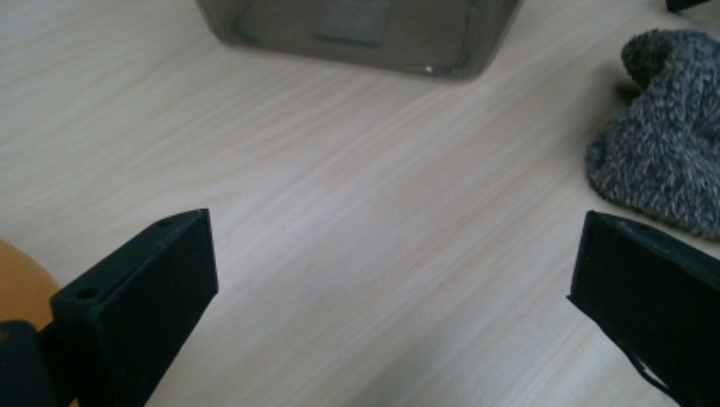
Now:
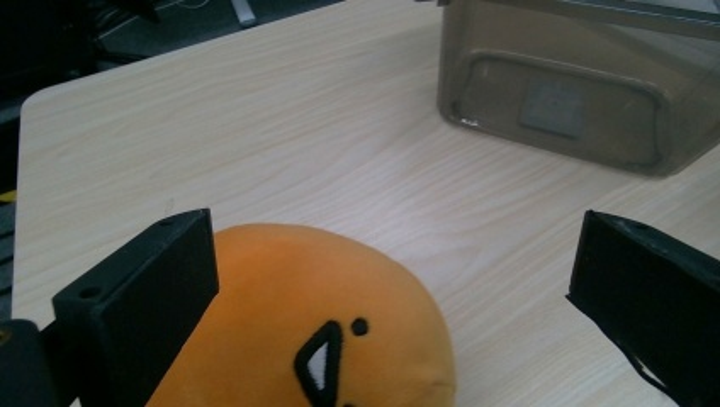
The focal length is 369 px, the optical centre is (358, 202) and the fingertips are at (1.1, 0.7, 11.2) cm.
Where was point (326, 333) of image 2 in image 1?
out of view
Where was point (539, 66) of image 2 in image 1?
out of view
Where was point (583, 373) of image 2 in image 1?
[347, 332]
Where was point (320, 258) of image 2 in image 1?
out of view
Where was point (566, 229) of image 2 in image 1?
[350, 155]
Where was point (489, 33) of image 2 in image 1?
out of view
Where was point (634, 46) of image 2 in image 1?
out of view
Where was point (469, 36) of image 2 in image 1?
out of view
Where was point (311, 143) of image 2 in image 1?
[36, 87]
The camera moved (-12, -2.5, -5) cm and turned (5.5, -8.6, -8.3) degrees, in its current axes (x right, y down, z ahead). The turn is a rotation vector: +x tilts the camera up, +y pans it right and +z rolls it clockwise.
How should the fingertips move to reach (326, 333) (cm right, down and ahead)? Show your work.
In image 1: out of view, so can't triangulate
Estimated depth ≈ 12.4 cm
Right of the camera = (x - centre x) * depth / focal length = (326 - 358) * 12.4 / 369 = -1.1 cm
Down from the camera = (y - centre y) * depth / focal length = (333 - 202) * 12.4 / 369 = 4.4 cm
From the fingertips = (right, down, depth) - fingertips = (-1.1, 4.4, 12.4) - (1.1, 0.7, 11.2) = (-2.2, 3.7, 1.2) cm
Between the fingers? no
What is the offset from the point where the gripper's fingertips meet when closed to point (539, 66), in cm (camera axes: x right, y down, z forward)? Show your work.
In image 1: out of view, so can't triangulate
Estimated depth ≈ 28.3 cm
Right of the camera = (x - centre x) * depth / focal length = (539 - 358) * 28.3 / 369 = 13.9 cm
Down from the camera = (y - centre y) * depth / focal length = (66 - 202) * 28.3 / 369 = -10.4 cm
From the fingertips = (right, down, depth) - fingertips = (13.9, -10.4, 28.3) - (1.1, 0.7, 11.2) = (12.8, -11.1, 17.1) cm
Between the fingers? no
